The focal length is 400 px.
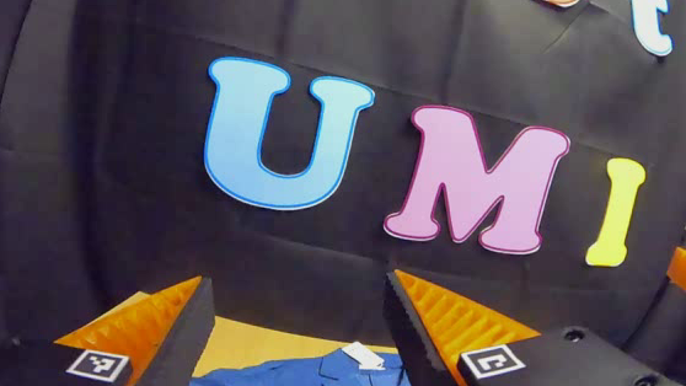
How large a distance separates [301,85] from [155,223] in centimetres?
43.1

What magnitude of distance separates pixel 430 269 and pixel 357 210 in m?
0.21

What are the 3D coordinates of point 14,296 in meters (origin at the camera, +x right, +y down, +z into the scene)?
(-0.717, 0.330, 0.642)

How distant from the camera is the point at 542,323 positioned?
0.83 m

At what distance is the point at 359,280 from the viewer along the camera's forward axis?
774 millimetres

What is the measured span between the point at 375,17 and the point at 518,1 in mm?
370

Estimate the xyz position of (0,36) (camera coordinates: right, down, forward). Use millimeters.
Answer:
(-696, -320, 511)

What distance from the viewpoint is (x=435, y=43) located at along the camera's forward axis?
72.8 cm

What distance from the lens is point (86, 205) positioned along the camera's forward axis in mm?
725

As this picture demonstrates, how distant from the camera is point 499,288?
80.4cm

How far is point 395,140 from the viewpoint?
2.413 ft

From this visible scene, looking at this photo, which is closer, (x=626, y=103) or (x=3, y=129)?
(x=3, y=129)

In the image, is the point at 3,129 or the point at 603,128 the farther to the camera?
the point at 603,128

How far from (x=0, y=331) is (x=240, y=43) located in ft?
3.08

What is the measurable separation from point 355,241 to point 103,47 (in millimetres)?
677

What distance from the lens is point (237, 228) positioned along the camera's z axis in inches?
29.03

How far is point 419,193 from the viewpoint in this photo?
74.6 cm

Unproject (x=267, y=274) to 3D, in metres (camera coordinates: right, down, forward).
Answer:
(-0.144, 0.190, 0.765)

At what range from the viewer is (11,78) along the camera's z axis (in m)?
0.56

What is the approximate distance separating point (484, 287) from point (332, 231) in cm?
36.4
